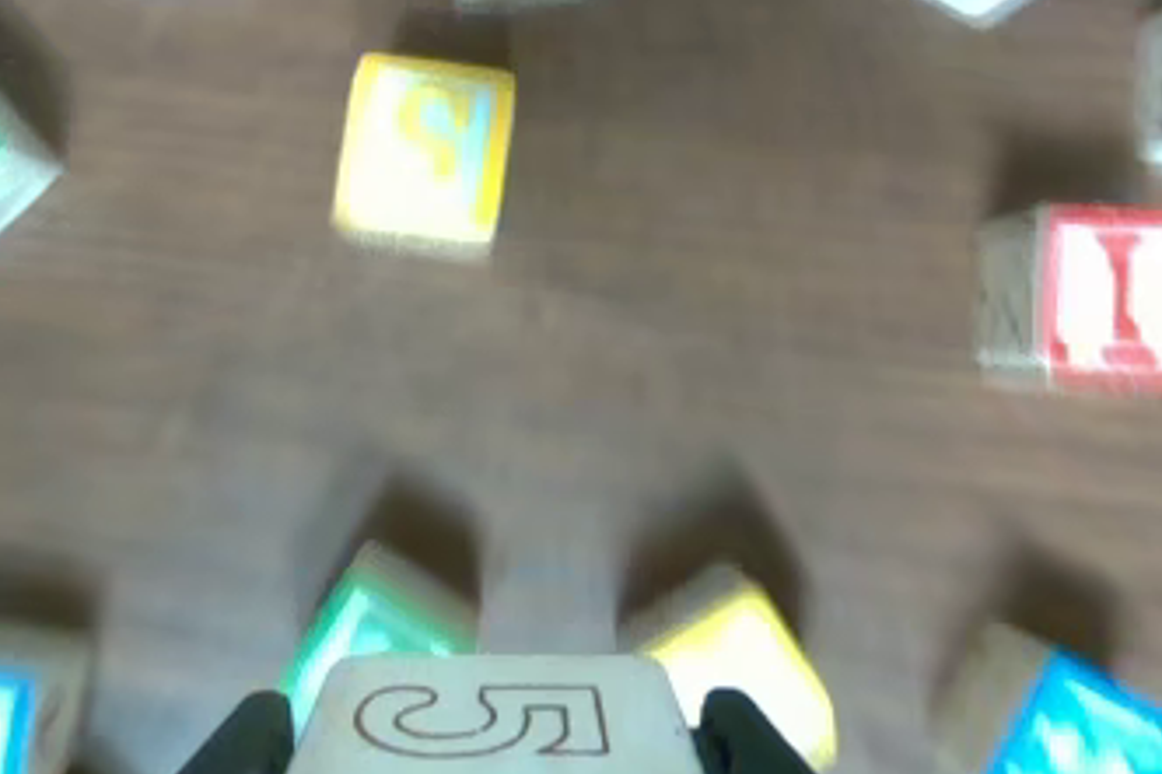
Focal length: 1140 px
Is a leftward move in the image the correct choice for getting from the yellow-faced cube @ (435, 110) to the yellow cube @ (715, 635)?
no

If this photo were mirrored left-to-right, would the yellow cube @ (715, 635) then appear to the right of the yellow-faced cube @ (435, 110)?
no

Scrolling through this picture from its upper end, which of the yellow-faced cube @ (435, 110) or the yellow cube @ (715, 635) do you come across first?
the yellow-faced cube

